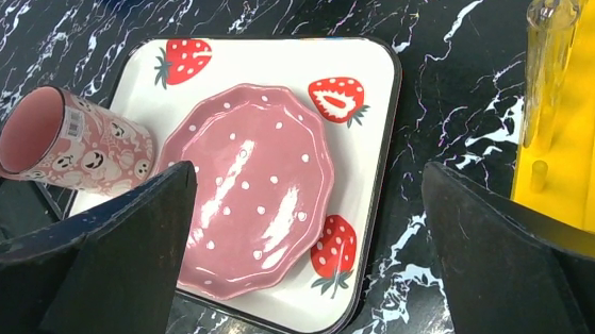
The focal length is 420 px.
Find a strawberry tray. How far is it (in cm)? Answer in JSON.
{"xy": [345, 78], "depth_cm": 39.7}
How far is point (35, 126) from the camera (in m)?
0.38
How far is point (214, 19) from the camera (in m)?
0.51
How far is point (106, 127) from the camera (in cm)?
40.0
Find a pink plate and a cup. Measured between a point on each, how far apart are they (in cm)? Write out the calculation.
Pink plate: pixel (255, 145), depth ≈ 40.0 cm
Cup: pixel (61, 139), depth ≈ 35.5 cm
Gap across the image ≈ 16.2 cm
Depth gap = 40.0 − 35.5 = 4.5 cm
Total distance = √(gap across the image² + depth gap²) = √(16.2² + 4.5²) = 16.8 cm
